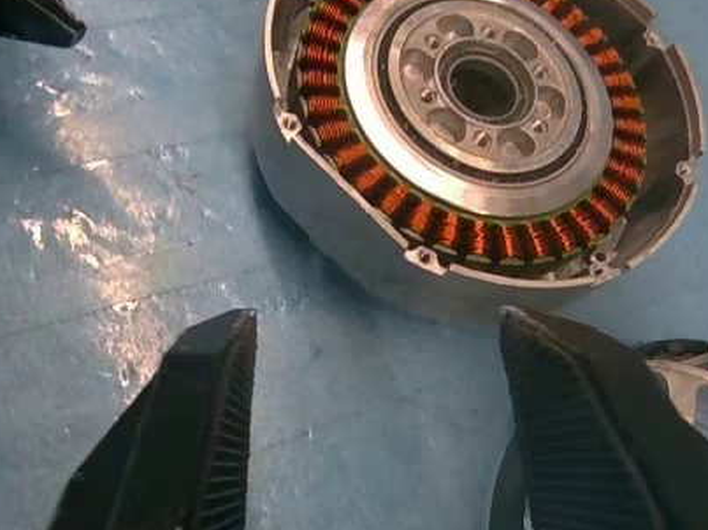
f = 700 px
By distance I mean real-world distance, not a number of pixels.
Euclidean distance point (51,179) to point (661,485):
0.127 m
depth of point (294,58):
0.143 m
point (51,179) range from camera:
0.144 m
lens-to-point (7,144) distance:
0.143 m
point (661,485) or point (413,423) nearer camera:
point (661,485)
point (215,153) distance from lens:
0.157 m
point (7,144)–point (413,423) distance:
0.106 m
